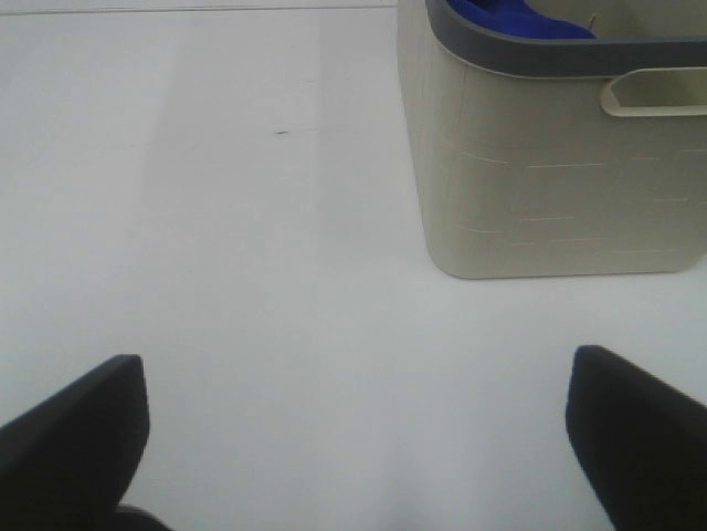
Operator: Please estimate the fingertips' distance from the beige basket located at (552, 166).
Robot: 24.5cm
